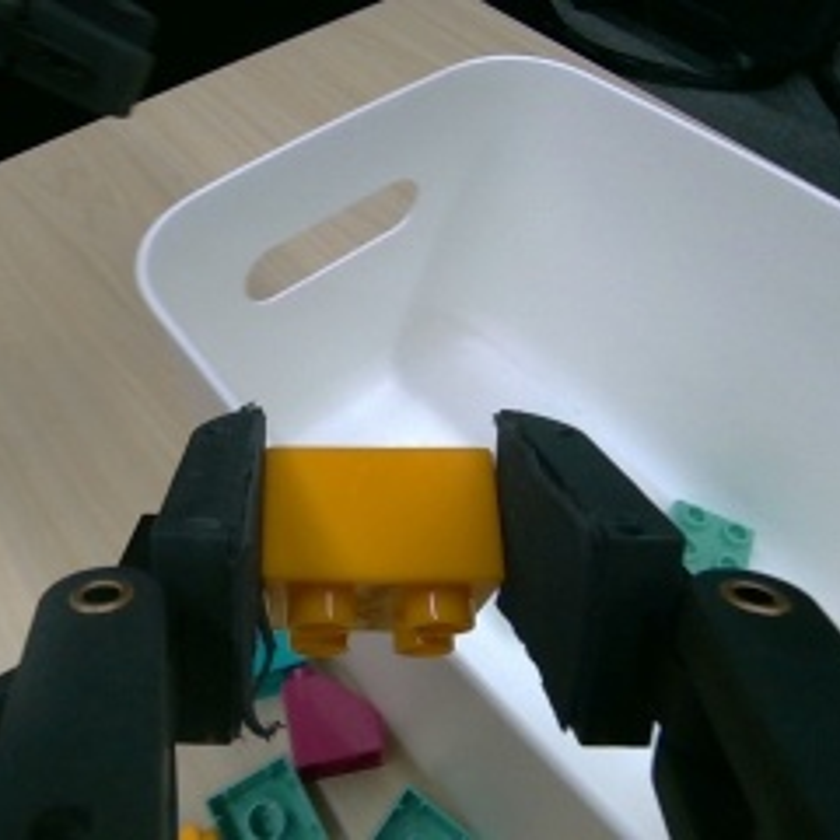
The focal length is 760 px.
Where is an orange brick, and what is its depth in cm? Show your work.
Pixel: (379, 523)
Edge pixels: (383, 449), (383, 628)
Span in pixels = 628 − 449 = 179 px
Real span ≈ 2.3 cm
Depth = focal length × real span ÷ span in pixels = 760 × 2.3 ÷ 179 = 9.8 cm
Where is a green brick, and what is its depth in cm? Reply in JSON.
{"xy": [708, 533], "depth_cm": 29.7}
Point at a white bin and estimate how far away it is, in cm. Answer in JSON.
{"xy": [274, 225], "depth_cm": 26.8}
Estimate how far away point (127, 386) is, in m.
0.385
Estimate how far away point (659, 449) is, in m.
0.330
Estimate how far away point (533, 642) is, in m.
0.085
